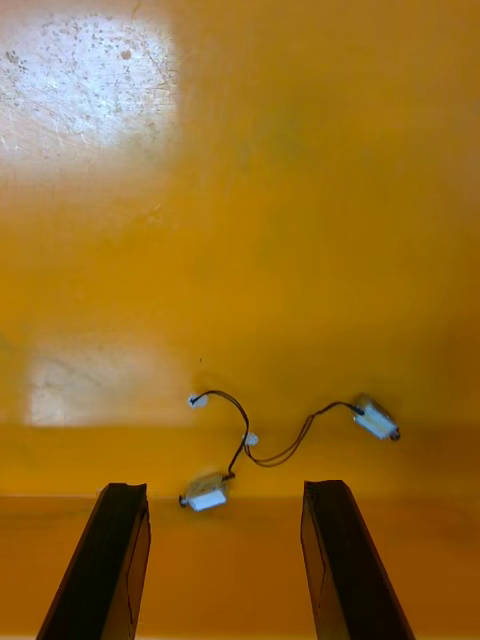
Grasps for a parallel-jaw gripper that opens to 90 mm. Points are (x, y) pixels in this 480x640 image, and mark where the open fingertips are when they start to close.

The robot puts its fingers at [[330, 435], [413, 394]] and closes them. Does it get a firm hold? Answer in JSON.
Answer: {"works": true}

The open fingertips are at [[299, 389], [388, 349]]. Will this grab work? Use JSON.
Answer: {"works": false, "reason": "misses"}

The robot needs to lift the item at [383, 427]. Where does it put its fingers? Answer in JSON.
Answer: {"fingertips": [[354, 439], [402, 394]]}

